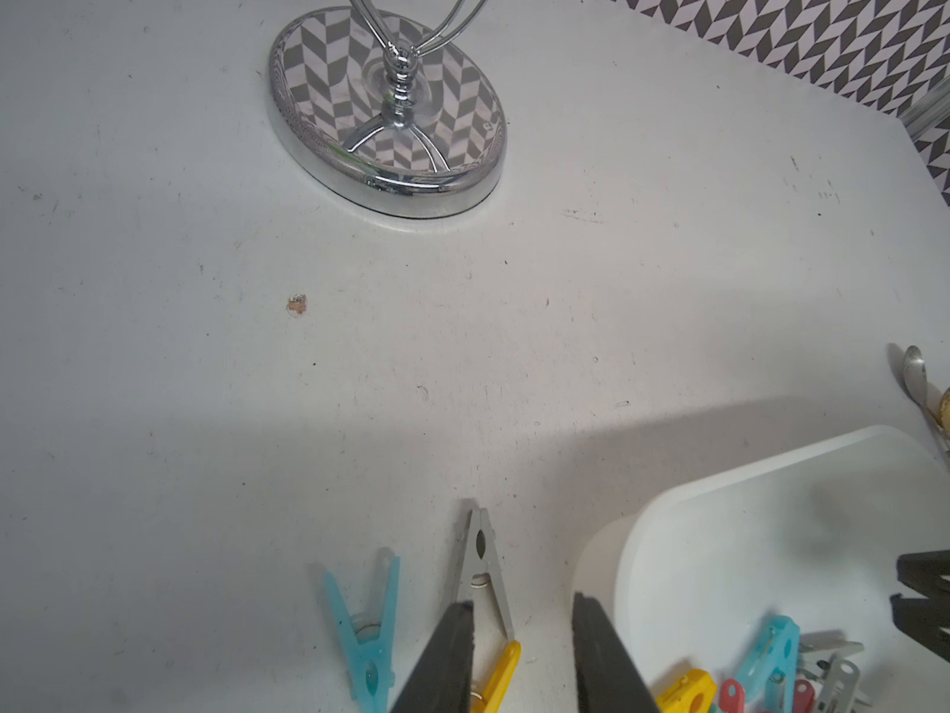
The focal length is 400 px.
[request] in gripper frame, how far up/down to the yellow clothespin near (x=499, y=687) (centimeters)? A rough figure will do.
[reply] 10 cm down
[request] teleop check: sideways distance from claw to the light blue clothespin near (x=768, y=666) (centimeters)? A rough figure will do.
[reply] 15 cm right
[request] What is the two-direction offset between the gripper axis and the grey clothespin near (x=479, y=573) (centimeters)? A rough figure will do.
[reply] 1 cm left, 8 cm down
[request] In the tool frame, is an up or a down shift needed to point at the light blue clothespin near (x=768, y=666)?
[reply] down
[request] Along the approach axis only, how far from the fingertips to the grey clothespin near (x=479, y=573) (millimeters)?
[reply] about 68 mm
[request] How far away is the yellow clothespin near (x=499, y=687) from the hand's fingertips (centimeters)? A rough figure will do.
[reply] about 11 cm
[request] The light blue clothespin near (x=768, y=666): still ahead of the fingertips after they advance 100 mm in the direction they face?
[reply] nope
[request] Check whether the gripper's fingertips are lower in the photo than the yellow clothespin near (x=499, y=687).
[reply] nope
